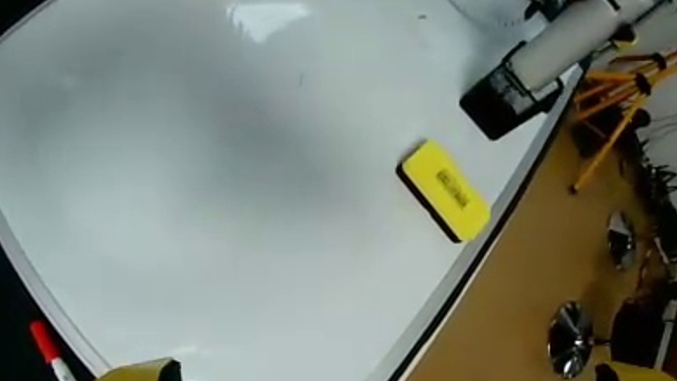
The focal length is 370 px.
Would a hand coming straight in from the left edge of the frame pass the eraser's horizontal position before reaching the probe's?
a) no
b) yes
b
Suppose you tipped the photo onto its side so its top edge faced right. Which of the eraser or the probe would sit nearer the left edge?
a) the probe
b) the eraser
b
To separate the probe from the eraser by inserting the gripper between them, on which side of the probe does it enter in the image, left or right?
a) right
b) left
b
